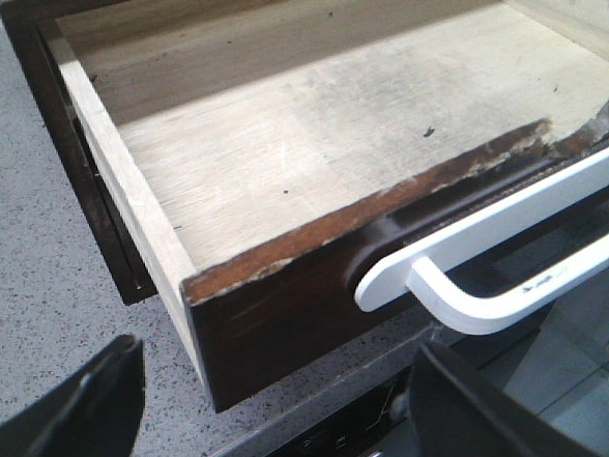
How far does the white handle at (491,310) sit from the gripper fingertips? about 8.2 centimetres
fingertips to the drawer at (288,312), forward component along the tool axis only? about 4.5 centimetres
